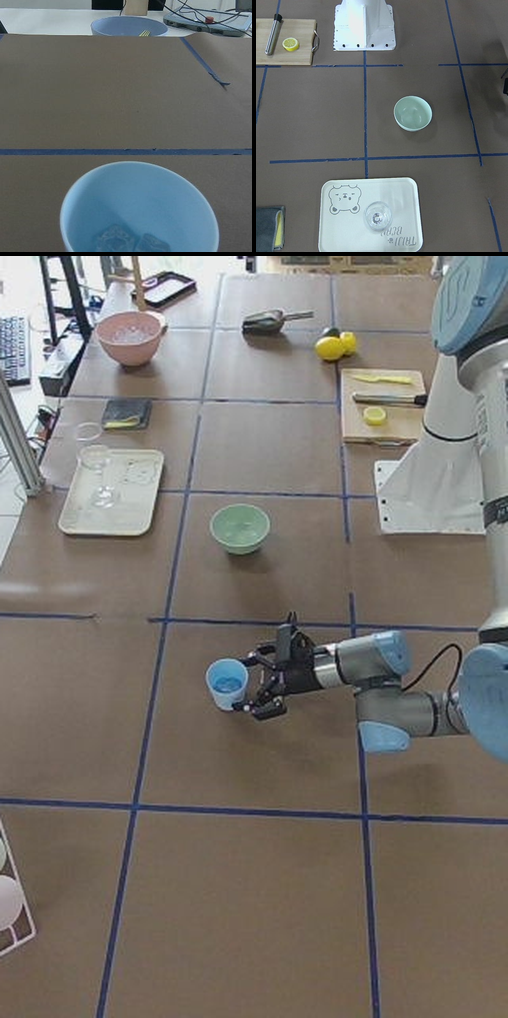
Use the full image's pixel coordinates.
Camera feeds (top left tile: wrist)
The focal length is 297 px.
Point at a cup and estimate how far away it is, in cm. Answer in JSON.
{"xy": [138, 211], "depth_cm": 18.4}
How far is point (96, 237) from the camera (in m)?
0.182
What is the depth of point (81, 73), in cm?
48.9
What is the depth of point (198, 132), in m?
0.356
